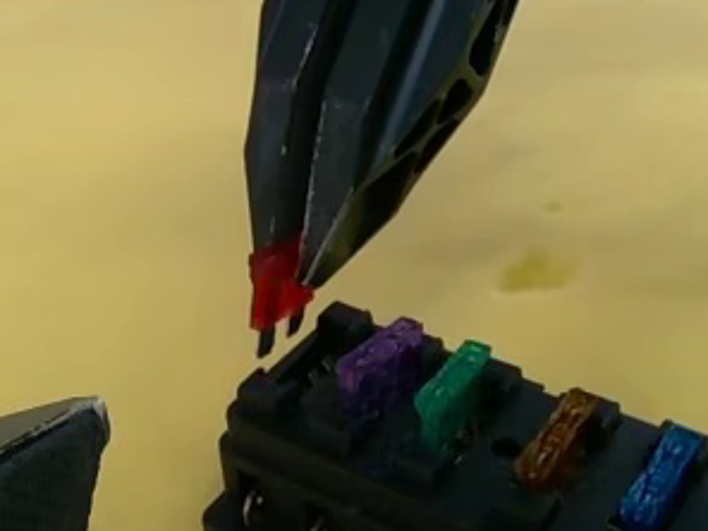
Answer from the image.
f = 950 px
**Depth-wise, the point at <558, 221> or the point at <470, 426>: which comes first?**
the point at <470, 426>

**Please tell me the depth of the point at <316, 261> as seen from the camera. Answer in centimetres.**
15.2 cm

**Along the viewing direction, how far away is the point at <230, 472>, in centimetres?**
16.6 cm

